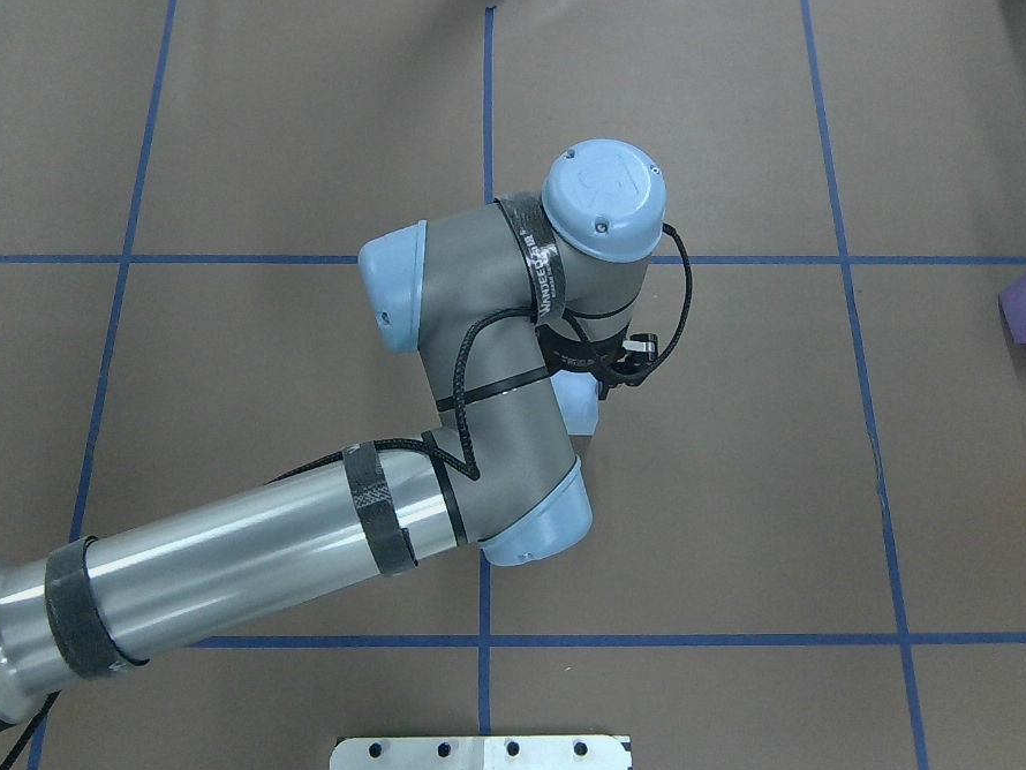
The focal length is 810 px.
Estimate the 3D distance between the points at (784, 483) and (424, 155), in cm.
53.9
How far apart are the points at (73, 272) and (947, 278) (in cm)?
96.7
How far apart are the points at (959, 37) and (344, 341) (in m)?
0.857
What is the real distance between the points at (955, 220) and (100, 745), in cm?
103.0
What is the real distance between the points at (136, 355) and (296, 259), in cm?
19.6
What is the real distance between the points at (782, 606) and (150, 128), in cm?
86.9
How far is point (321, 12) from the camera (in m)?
1.021
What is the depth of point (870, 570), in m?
0.787
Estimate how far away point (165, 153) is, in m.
0.939
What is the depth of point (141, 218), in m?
0.911
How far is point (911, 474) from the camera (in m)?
0.820
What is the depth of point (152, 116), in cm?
96.1
